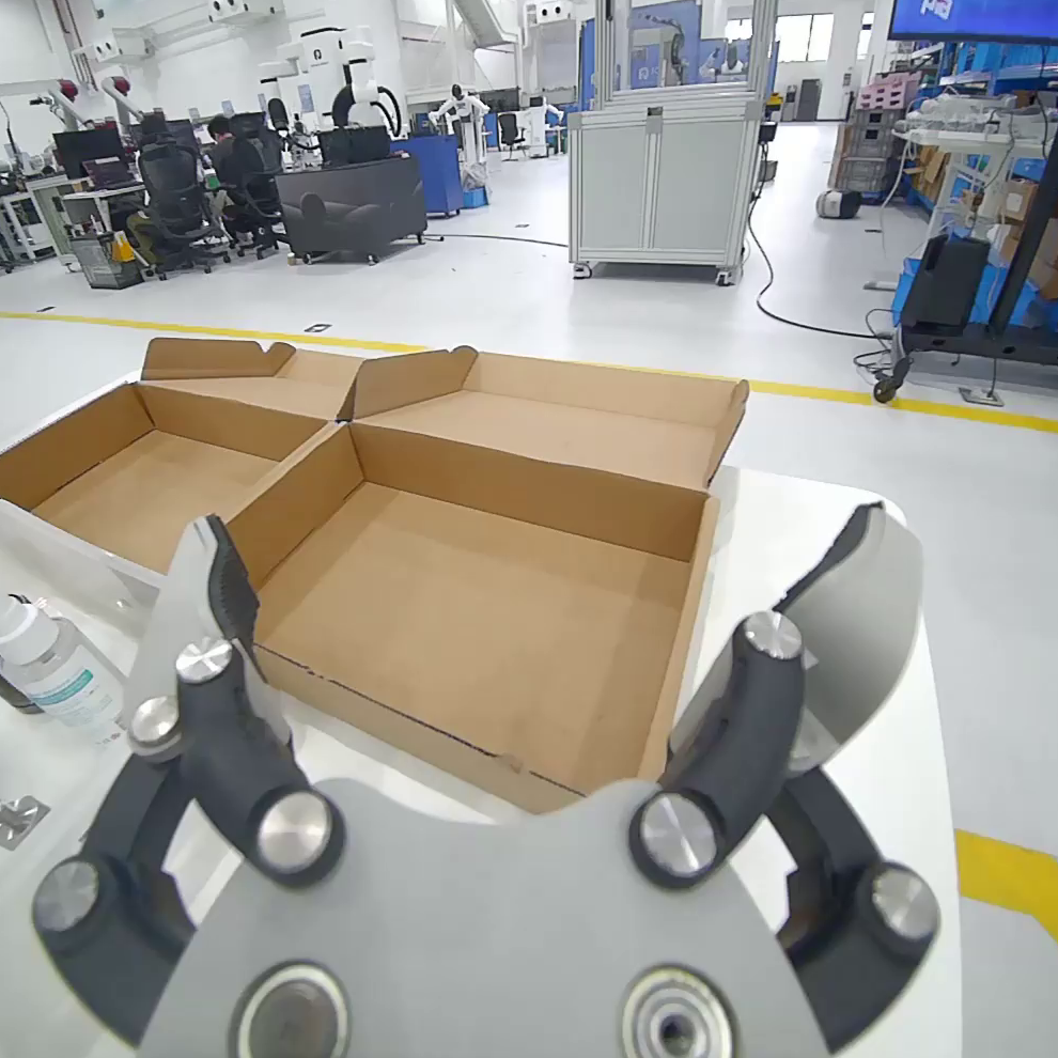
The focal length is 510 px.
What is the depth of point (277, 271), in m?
3.624
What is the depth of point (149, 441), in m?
0.599
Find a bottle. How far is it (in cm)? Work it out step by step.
Pixel: (49, 662)
Edge pixels: (20, 689), (75, 627)
Size in the image = √((75 − 20)² + (689 − 627)²) = 83 px
Actual size ≈ 4.1 cm
Depth = focal length × actual size ÷ size in the image = 510 × 4.1 ÷ 83 = 25.2 cm
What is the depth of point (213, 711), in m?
0.075
